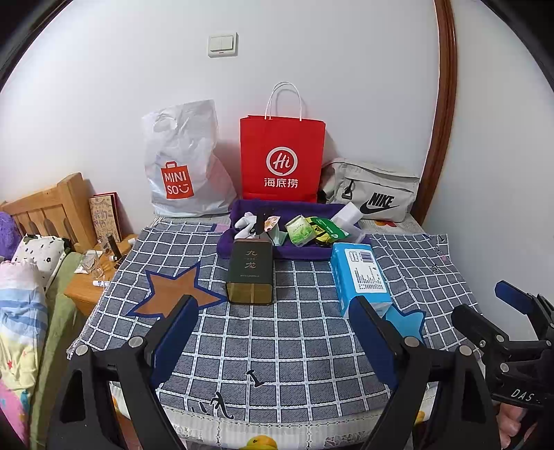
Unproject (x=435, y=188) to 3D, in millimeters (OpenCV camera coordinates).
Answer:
(666, -214, 672)

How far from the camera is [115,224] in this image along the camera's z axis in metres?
0.71

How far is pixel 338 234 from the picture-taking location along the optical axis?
0.49m

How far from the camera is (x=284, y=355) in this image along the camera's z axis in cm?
30.0

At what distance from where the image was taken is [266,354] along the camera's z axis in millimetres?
300

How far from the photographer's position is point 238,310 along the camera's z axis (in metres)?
0.36

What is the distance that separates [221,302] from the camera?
0.37m

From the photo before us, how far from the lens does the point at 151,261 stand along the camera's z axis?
0.44m

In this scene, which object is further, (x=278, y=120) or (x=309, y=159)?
(x=309, y=159)

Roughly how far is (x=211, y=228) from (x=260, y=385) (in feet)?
1.35

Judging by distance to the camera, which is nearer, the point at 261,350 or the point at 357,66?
the point at 261,350

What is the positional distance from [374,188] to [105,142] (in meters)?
0.98

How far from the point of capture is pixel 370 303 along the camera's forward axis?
32.2 centimetres

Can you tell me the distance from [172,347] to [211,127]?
0.50 metres

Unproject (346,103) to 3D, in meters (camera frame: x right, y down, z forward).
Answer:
(0.233, -0.443, 0.555)

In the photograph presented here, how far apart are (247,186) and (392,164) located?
1.795 feet

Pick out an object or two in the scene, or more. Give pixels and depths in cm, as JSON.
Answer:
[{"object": "white Miniso bag", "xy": [184, 166], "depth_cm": 46.6}, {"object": "blue tissue pack", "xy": [360, 273], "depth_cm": 37.1}, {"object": "purple tray", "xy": [239, 211], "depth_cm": 58.6}, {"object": "dark tea tin", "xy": [250, 273], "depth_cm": 35.4}, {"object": "grey Nike bag", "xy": [374, 190], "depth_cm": 59.0}, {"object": "red paper bag", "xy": [282, 163], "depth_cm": 56.1}]

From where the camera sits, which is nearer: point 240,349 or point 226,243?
point 240,349
